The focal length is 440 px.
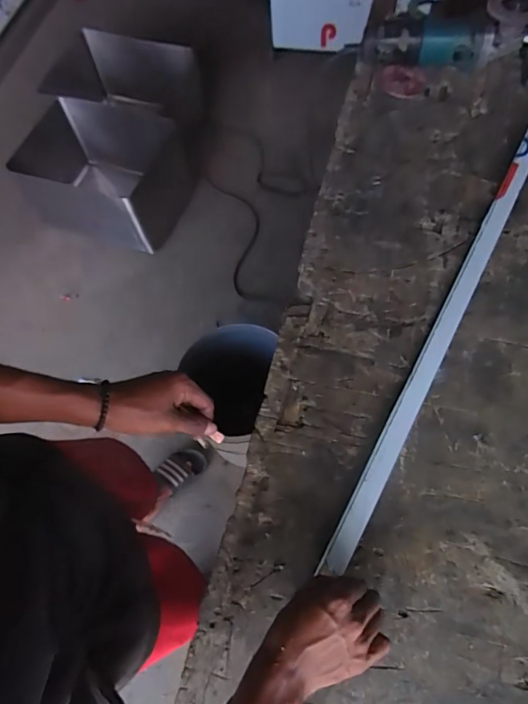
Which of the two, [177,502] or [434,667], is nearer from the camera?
[434,667]

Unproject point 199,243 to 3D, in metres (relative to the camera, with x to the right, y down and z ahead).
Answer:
(-0.232, -0.381, 1.678)

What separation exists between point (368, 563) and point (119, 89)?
7.520ft

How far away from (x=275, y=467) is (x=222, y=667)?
0.233 m

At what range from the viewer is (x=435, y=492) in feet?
1.717

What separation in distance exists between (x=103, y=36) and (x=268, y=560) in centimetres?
224.9

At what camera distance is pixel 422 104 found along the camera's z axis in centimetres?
84.9

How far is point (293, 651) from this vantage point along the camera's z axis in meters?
0.370

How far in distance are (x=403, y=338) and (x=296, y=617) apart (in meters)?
0.390

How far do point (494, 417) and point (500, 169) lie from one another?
1.387 feet

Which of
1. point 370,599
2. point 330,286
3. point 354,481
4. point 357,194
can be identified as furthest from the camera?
point 357,194

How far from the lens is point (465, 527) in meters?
0.501

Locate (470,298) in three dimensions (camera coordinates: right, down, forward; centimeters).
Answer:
(29.4, -7.2, 64.4)

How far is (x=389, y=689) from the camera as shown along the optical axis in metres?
0.428

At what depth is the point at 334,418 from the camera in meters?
0.578

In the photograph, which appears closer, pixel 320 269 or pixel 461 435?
pixel 461 435

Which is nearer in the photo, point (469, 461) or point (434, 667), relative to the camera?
point (434, 667)

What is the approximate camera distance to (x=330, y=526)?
0.508 metres

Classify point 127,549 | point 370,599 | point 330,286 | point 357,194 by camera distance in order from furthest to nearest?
point 357,194, point 330,286, point 127,549, point 370,599

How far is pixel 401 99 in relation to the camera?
0.847 meters

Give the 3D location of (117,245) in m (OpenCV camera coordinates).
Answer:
(-0.565, -0.396, 1.781)

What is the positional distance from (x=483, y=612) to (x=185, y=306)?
1.375 m

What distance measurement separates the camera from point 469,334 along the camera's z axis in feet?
2.045
